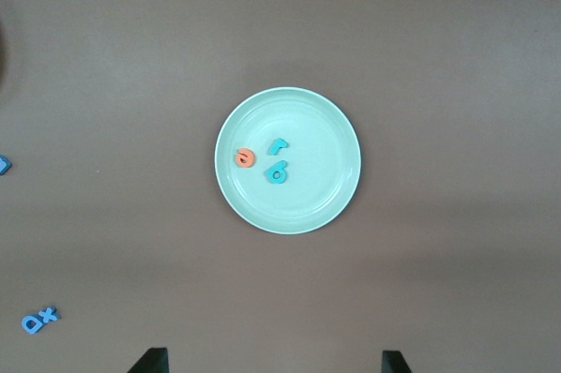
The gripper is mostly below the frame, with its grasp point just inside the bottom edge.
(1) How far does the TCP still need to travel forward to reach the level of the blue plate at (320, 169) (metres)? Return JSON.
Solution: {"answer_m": 0.363}
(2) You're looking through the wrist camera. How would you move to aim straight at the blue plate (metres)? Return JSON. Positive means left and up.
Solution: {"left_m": -0.039, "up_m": 0.099}
